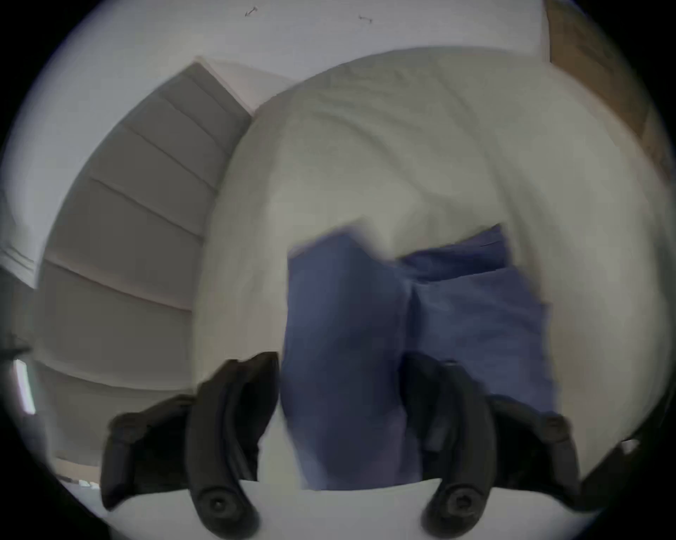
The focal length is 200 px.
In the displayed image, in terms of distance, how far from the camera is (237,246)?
0.300 m

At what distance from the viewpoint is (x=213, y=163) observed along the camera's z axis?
420 mm

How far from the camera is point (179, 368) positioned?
0.268m

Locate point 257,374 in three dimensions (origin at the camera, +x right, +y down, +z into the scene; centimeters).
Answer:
(-3.9, 5.1, 8.5)

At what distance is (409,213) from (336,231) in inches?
3.19

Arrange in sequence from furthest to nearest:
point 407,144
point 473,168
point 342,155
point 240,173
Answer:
point 240,173, point 342,155, point 407,144, point 473,168

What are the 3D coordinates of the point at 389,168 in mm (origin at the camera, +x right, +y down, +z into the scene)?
(59, -120, 210)

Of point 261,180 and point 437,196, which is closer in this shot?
point 437,196

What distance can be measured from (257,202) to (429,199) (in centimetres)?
26.4

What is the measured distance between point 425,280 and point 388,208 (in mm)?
83

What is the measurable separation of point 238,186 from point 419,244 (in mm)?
377

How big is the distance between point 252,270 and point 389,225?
192 mm

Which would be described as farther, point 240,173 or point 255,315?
point 240,173

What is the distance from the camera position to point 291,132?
0.338m

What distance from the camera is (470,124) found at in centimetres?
17.8

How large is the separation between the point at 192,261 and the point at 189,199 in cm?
14.7

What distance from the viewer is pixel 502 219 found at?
5.55 inches

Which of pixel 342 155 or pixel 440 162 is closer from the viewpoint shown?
pixel 440 162

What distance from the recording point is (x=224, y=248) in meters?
0.321

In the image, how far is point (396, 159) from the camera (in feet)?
0.687

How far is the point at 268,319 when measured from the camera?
228mm

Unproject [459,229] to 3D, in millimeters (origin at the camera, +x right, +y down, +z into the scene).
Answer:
(110, -38, 158)

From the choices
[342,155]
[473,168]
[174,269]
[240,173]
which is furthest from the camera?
[240,173]
